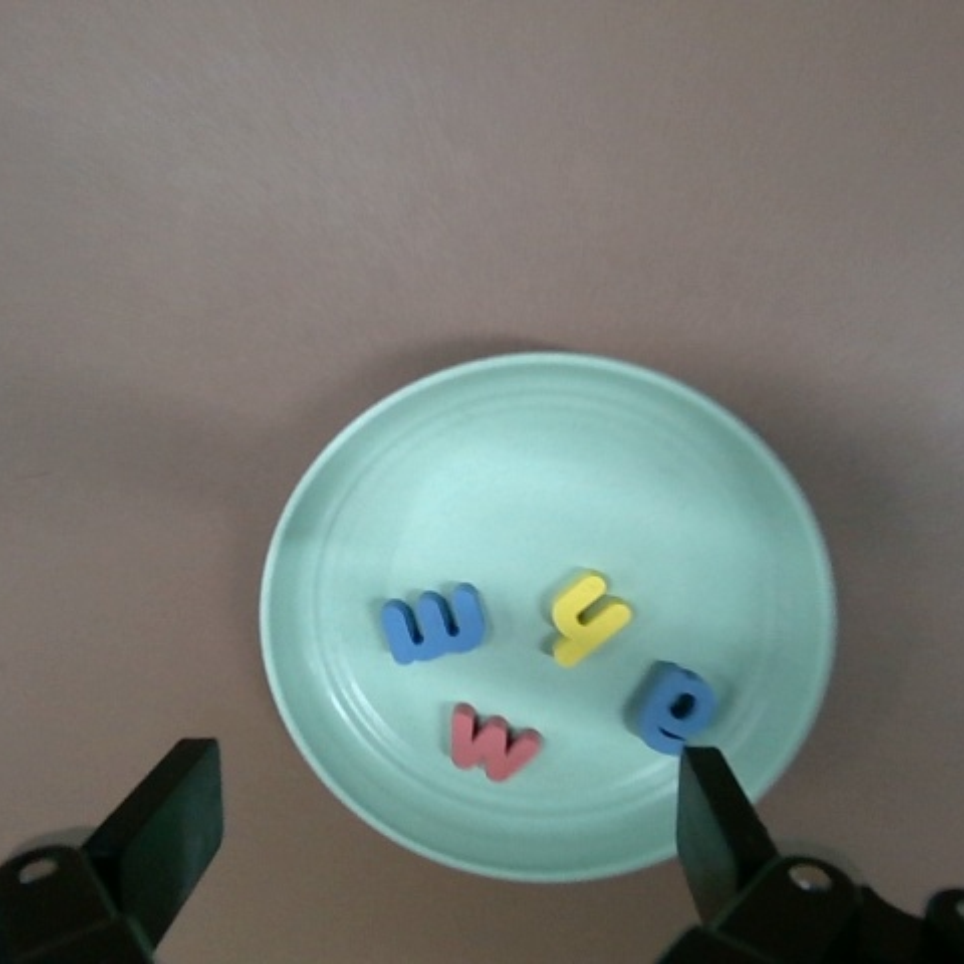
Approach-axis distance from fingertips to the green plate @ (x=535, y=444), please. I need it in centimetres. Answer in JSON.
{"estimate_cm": 12.0}
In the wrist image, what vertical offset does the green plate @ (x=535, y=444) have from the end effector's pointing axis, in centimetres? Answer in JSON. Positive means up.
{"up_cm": 6.8}
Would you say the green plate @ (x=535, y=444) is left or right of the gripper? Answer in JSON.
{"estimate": "right"}
